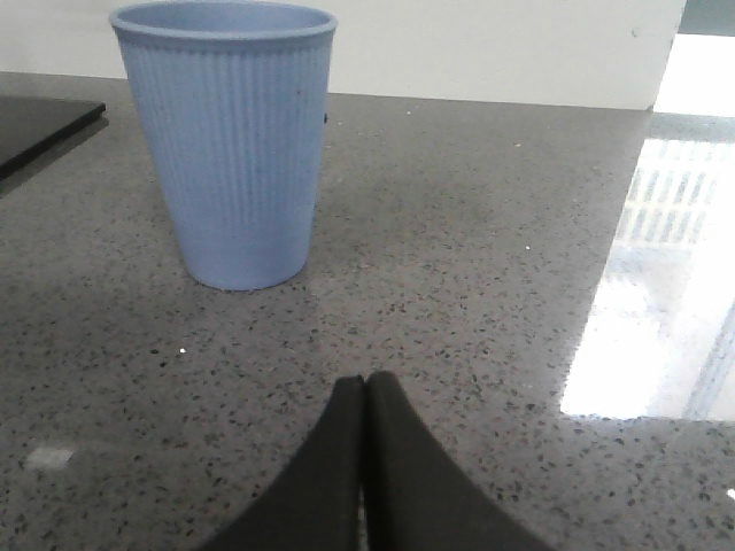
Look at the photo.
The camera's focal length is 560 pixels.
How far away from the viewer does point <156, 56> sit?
Approx. 188 millimeters
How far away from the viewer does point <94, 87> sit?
Approx. 509 millimeters
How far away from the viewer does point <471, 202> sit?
Approx. 339 millimeters
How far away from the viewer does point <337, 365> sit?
Approx. 209 millimeters
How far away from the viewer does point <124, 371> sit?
Approx. 200 millimeters
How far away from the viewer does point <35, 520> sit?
Approx. 151 millimeters
